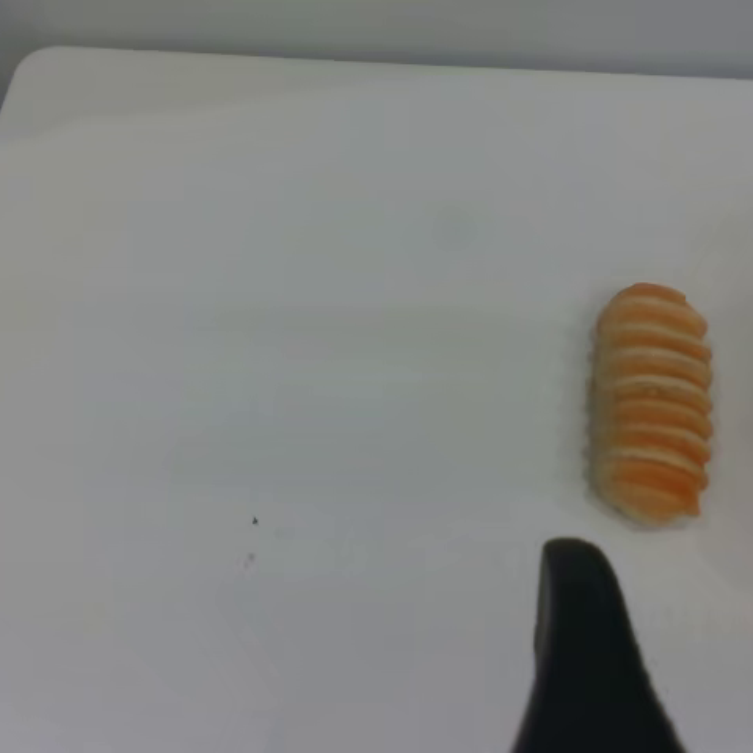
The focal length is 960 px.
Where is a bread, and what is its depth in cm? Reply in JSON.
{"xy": [651, 402], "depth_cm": 51.6}
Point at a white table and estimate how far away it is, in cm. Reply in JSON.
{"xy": [276, 314], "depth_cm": 58.1}
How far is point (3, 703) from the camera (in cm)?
46.4
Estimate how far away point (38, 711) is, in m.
0.463
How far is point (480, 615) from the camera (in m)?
0.492
